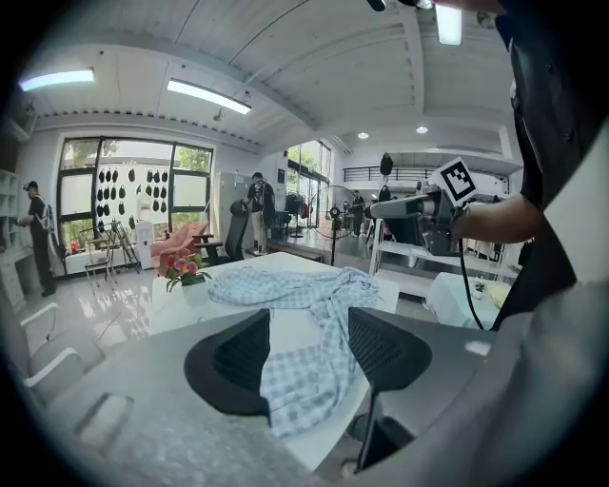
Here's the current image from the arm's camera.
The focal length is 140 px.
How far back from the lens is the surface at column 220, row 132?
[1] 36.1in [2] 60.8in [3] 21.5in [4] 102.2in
4
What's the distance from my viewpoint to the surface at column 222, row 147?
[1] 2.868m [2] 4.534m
1
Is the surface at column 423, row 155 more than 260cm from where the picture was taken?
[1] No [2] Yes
1
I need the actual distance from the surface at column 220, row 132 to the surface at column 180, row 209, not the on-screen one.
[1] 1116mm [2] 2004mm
2
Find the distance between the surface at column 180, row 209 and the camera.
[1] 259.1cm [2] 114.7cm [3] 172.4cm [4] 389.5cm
1
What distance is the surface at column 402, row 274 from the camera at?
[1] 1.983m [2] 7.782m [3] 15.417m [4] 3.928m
1
